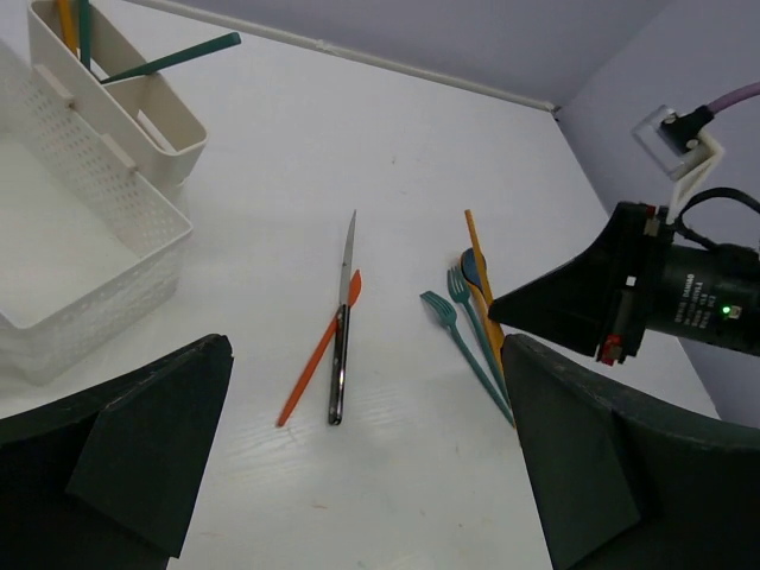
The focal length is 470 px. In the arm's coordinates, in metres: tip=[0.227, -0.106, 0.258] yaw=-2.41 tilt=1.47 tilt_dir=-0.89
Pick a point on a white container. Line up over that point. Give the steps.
White container: at (119, 238)
Going straight down, the gripper lands at: (216, 482)
Gap right in the picture ≈ -0.116 m
Gap up in the picture ≈ 0.179 m
Picture right, in the arm's axes = (cos(yaw), sin(yaw)) = (cos(-2.41), sin(-2.41)) = (-0.744, -0.668)
Picture up, in the arm's axes = (-sin(yaw), cos(yaw)) = (0.668, -0.744)
Move = gap right · picture right + gap up · picture up = -0.116 · (-0.744, -0.668) + 0.179 · (0.668, -0.744) = (0.206, -0.056) m
Target = tip + move = (0.227, -0.106) + (0.206, -0.056) = (0.433, -0.162) m
Distance to move = √(0.206² + (-0.056)²) = 0.213 m
Already lined up (within 0.02 m)? 0.213 ≥ 0.02, so no
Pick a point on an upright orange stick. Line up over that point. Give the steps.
Upright orange stick: at (69, 24)
Going straight down, the gripper lands at: (216, 482)
Gap right in the picture ≈ -0.165 m
Gap up in the picture ≈ 0.240 m
Picture right, in the arm's axes = (cos(yaw), sin(yaw)) = (cos(-2.41), sin(-2.41)) = (-0.744, -0.668)
Picture up, in the arm's axes = (-sin(yaw), cos(yaw)) = (0.668, -0.744)
Move = gap right · picture right + gap up · picture up = -0.165 · (-0.744, -0.668) + 0.240 · (0.668, -0.744) = (0.283, -0.068) m
Target = tip + move = (0.227, -0.106) + (0.283, -0.068) = (0.510, -0.174) m
Distance to move = √(0.283² + (-0.068)²) = 0.291 m
Already lined up (within 0.02 m)? 0.291 ≥ 0.02, so no
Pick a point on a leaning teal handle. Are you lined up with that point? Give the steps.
Leaning teal handle: at (166, 59)
Going straight down, the gripper lands at: (216, 482)
Gap right in the picture ≈ -0.104 m
Gap up in the picture ≈ 0.222 m
Picture right, in the arm's axes = (cos(yaw), sin(yaw)) = (cos(-2.41), sin(-2.41)) = (-0.744, -0.668)
Picture up, in the arm's axes = (-sin(yaw), cos(yaw)) = (0.668, -0.744)
Move = gap right · picture right + gap up · picture up = -0.104 · (-0.744, -0.668) + 0.222 · (0.668, -0.744) = (0.226, -0.096) m
Target = tip + move = (0.227, -0.106) + (0.226, -0.096) = (0.453, -0.202) m
Distance to move = √(0.226² + (-0.096)²) = 0.246 m
Lined up (within 0.02 m)? 0.246 ≥ 0.02, so no
